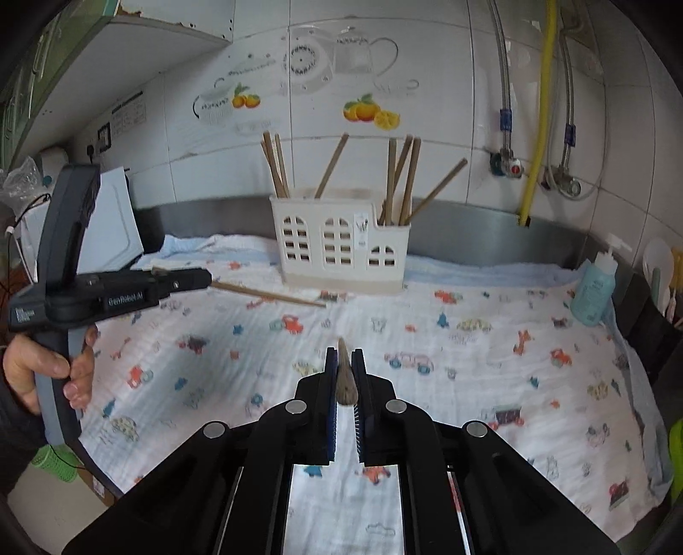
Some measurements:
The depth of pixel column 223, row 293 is 39.7 cm.
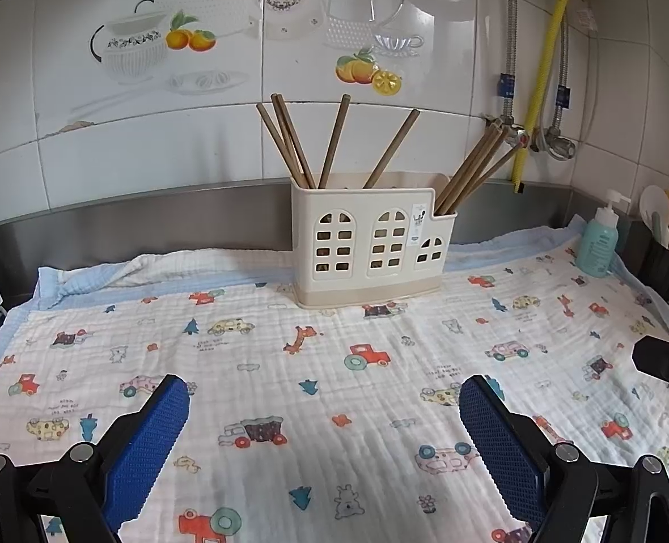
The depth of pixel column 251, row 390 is 29.0 cm.
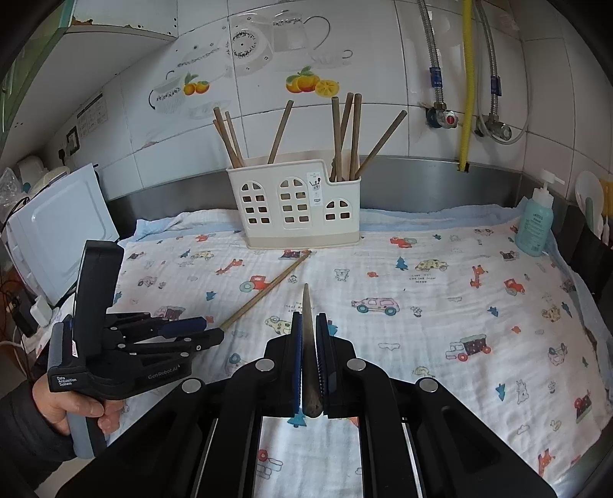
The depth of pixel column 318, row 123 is 39.9 cm.
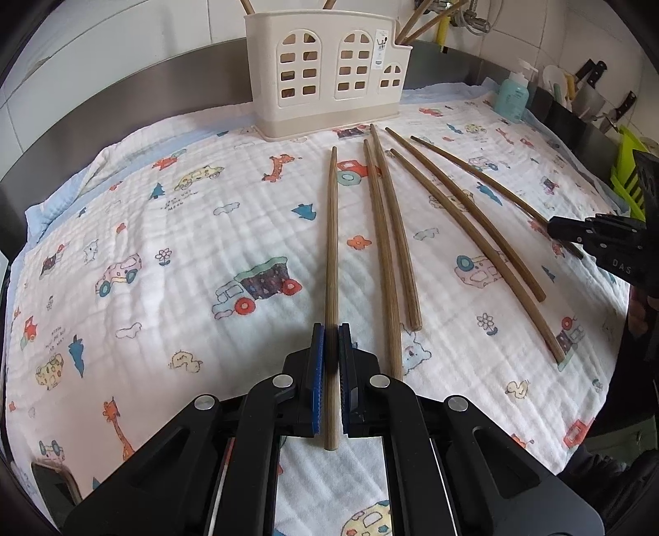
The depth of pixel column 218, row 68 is 22.9 cm.
